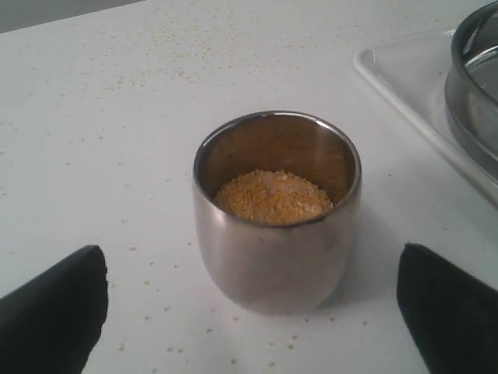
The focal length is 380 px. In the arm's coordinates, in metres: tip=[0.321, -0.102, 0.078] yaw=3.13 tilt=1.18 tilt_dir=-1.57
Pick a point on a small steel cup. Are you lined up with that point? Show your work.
Small steel cup: at (274, 269)
Going straight down, the gripper lands at: (258, 370)
Offset right in the picture ~ 0.008 m
Offset up in the picture ~ 0.018 m
Picture right, in the arm's axes = (cos(yaw), sin(yaw)) = (cos(3.13), sin(3.13)) = (-1.000, 0.012)
Picture up, in the arm's axes = (-sin(yaw), cos(yaw)) = (-0.012, -1.000)
Move = offset right * picture right + offset up * picture up = 0.008 * (-1.000, 0.012) + 0.018 * (-0.012, -1.000) = (-0.008, -0.018) m
Target = tip + move = (0.321, -0.102) + (-0.008, -0.018) = (0.313, -0.120) m
Length of the move = sqrt((-0.008)**2 + (-0.018)**2) = 0.01970 m
Lined up (within 0.02 m)? 0.01970 < 0.02, so yes
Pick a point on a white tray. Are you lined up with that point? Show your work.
White tray: at (407, 69)
Going straight down, the gripper lands at: (258, 370)
Offset right in the picture ~ 0.133 m
Offset up in the picture ~ 0.234 m
Picture right, in the arm's axes = (cos(yaw), sin(yaw)) = (cos(3.13), sin(3.13)) = (-1.000, 0.012)
Picture up, in the arm's axes = (-sin(yaw), cos(yaw)) = (-0.012, -1.000)
Move = offset right * picture right + offset up * picture up = 0.133 * (-1.000, 0.012) + 0.234 * (-0.012, -1.000) = (-0.136, -0.232) m
Target = tip + move = (0.321, -0.102) + (-0.136, -0.232) = (0.185, -0.334) m
Length of the move = sqrt((-0.136)**2 + (-0.232)**2) = 0.269 m
Lined up (within 0.02 m)? 0.269 >= 0.02, so no
